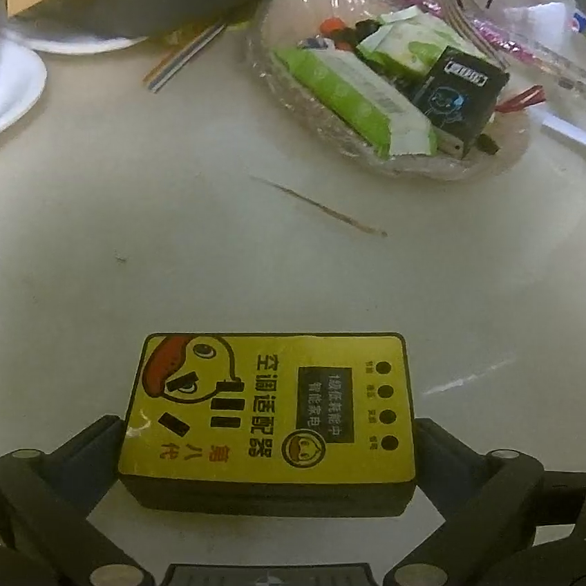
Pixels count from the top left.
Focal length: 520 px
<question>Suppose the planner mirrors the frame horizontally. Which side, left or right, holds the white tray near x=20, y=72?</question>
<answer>right</answer>
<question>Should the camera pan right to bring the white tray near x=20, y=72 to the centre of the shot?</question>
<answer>no</answer>
